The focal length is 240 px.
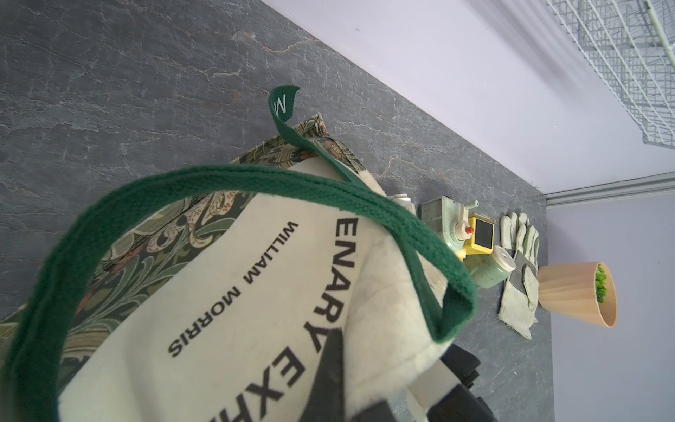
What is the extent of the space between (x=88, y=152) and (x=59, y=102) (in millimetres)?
51

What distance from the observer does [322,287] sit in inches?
4.27

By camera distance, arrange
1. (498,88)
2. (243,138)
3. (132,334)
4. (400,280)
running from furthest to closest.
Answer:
(498,88)
(243,138)
(132,334)
(400,280)

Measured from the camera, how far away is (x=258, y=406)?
0.089 metres

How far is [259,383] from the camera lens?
0.309ft

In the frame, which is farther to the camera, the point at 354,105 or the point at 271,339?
the point at 354,105

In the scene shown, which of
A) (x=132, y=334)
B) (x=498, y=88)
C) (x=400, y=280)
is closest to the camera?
(x=400, y=280)

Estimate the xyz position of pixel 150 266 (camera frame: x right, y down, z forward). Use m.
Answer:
(-0.131, 0.038, 0.163)

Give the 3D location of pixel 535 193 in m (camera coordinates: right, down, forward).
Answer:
(0.594, -0.040, 0.717)

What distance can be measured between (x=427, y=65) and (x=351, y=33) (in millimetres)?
142

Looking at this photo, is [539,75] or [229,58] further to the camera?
[539,75]

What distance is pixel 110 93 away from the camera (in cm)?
25.6

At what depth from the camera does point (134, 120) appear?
26.3cm

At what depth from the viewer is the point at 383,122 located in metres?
0.443

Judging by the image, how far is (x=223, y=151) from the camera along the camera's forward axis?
0.304 metres

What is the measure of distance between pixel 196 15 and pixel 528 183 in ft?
2.869

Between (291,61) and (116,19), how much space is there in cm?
20.5

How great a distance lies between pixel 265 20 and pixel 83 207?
0.324 metres

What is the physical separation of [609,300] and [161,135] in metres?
0.946

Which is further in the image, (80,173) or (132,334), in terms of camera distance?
(80,173)

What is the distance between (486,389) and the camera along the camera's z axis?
48.3 cm

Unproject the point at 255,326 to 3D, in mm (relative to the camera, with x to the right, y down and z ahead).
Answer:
(-39, 52, 110)

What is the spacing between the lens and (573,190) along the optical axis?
2.366 ft
